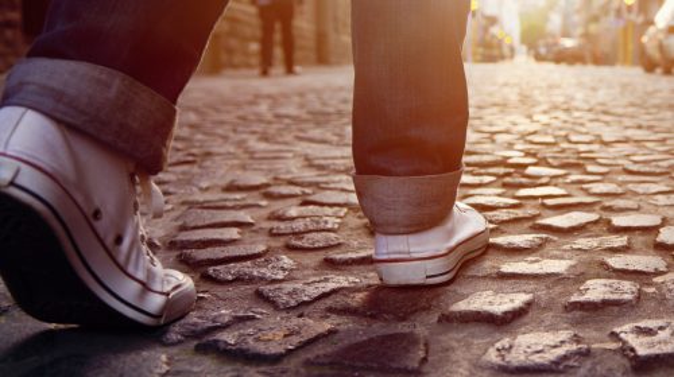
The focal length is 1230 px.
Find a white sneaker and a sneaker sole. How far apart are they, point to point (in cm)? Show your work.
White sneaker: pixel (432, 249), depth ≈ 181.1 cm
Sneaker sole: pixel (430, 264), depth ≈ 181.2 cm
Difference across the image ≈ 2.2 cm
Depth difference = 181.2 - 181.1 = 0.1 cm
Straight-line distance = √(difference across the image² + depth difference²) = √(2.2² + 0.1²) = 2.2 cm
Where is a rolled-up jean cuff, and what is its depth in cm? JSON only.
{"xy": [406, 201], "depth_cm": 178.7}
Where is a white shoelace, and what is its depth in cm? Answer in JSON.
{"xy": [151, 195], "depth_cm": 167.2}
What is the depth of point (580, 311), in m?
1.699
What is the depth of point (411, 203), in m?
1.788
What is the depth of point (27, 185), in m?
1.466
